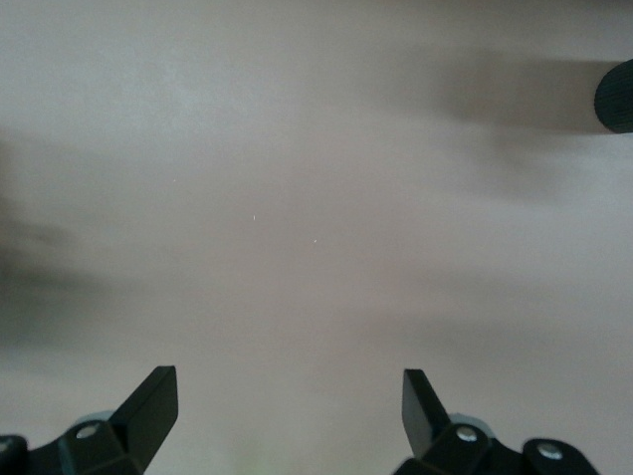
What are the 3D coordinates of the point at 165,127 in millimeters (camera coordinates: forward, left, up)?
(563, 221, 160)

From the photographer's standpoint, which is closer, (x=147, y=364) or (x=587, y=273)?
(x=587, y=273)

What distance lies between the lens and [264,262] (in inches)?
23.31

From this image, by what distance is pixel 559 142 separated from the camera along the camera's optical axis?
1.777 ft

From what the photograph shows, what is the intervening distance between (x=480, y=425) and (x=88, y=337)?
0.658 metres

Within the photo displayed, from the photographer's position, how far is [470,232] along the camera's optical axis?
1.869 ft

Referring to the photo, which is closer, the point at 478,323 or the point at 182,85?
the point at 182,85

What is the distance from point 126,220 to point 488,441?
0.599 m

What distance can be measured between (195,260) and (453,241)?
1.290 feet

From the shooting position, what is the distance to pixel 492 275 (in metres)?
0.579

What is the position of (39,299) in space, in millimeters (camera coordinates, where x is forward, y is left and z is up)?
(620, 448, -100)

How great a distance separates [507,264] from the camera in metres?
0.575

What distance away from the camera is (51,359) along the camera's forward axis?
63.8 cm

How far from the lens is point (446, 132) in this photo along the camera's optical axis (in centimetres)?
54.7

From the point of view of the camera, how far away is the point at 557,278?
0.575 meters

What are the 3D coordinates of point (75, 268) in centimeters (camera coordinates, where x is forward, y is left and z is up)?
(60.8, 38.2, -4.9)

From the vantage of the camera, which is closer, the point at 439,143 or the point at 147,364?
the point at 439,143

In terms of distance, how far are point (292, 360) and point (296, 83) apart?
16.68 inches

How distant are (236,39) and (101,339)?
0.513 meters

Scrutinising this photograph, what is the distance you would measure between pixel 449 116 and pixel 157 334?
0.558 metres

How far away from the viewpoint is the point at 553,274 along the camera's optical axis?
0.575 m
